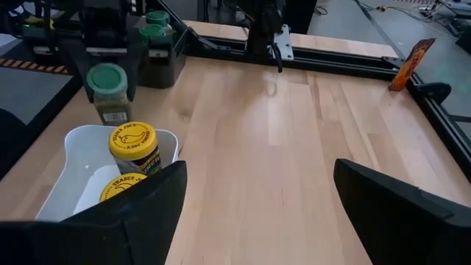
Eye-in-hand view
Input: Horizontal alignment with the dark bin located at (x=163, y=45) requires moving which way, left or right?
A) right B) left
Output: B
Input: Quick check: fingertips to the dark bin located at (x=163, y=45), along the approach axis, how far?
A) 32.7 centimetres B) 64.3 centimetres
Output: A
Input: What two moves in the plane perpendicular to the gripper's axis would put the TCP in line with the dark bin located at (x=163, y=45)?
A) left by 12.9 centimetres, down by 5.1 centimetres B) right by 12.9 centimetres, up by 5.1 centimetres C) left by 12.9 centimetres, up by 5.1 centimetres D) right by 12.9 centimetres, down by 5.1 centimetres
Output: C
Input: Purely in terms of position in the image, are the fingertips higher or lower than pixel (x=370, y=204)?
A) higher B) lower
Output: A
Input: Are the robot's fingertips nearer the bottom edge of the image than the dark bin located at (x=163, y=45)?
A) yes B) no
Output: A
